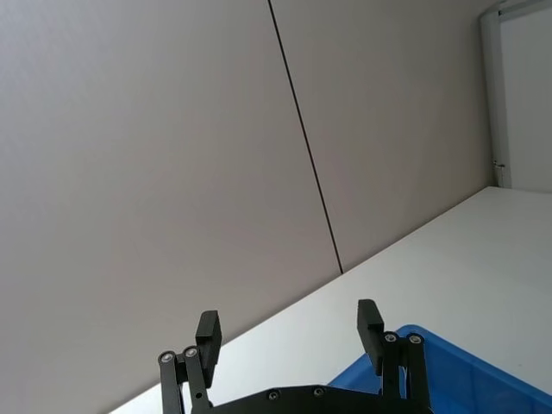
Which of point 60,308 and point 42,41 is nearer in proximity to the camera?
point 42,41

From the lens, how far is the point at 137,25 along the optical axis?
403mm

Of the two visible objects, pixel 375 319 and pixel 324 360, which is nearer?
pixel 375 319

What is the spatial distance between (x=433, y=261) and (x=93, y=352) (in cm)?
51.7

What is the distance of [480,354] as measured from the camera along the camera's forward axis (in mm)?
377

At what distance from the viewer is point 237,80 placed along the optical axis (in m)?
0.470

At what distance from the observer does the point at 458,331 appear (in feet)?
1.355

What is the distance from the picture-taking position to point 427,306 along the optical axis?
18.43 inches

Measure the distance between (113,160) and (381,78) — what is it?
44.4 cm

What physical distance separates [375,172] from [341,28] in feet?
0.805

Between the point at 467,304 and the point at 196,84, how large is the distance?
1.516ft

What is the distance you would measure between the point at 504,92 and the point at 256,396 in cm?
75.1

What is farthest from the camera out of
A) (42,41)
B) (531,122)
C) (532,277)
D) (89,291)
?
(531,122)

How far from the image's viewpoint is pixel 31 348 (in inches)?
15.63

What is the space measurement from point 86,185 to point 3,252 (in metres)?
0.111

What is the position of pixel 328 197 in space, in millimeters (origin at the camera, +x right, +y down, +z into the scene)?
(85, -8, 571)

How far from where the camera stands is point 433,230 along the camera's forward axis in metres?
0.646

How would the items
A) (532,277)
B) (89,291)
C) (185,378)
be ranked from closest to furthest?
(185,378), (89,291), (532,277)

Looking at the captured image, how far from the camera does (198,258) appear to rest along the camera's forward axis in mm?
482

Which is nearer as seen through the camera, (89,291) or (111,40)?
(111,40)

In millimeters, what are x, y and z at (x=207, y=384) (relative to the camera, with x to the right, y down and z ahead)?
(-31, 80, 147)

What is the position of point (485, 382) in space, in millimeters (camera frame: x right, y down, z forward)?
(176, 153, 285)

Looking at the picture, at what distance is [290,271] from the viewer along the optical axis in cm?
55.7
